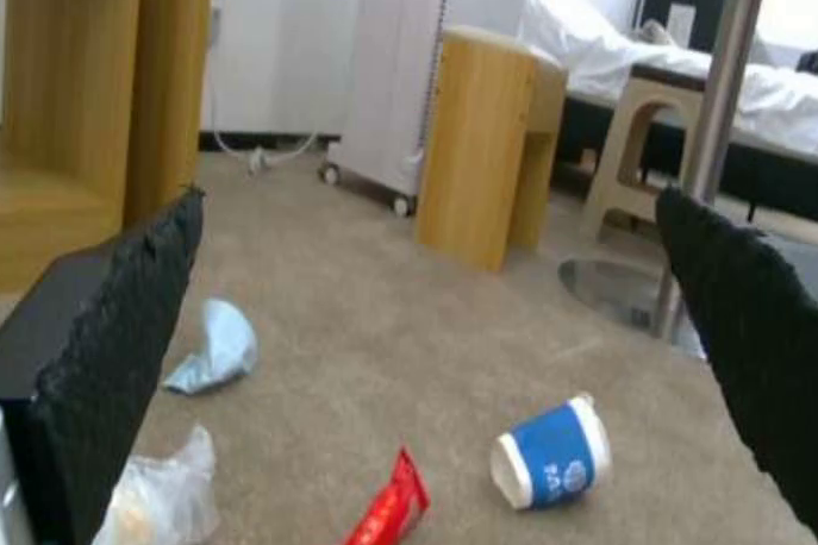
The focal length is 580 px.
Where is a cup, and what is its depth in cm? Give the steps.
Position in the image: (551, 455)
Opposite edges: (498, 487), (606, 433)
Apparent size = sqrt((606 - 498)**2 + (487 - 433)**2) = 121 px
Real size ~ 13.5 cm
Distance = focal length * real size / apparent size = 580 * 13.5 / 121 = 64.7 cm
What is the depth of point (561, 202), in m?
2.579
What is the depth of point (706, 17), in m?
5.107
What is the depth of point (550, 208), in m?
2.343
